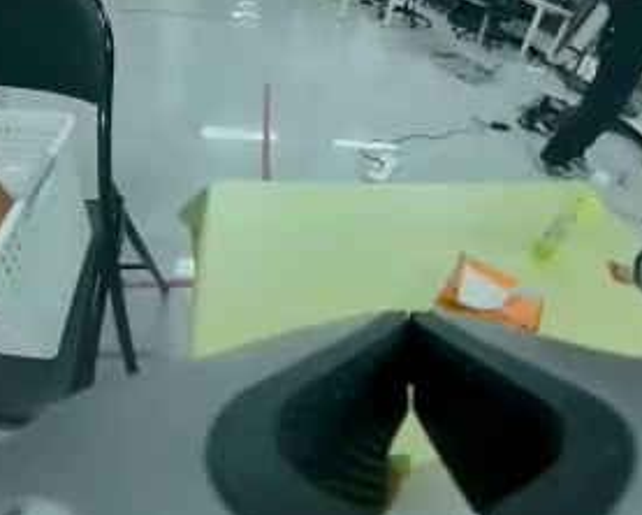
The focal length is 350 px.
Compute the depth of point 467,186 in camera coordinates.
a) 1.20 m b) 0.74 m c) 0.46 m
b)
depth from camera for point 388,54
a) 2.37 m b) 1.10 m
a)
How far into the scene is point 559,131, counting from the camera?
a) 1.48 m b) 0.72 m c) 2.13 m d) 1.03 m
a)
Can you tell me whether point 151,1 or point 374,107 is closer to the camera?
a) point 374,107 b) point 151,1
a)
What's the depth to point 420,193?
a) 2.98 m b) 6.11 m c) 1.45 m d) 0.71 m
d)
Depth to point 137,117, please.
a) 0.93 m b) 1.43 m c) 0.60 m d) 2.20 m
b)
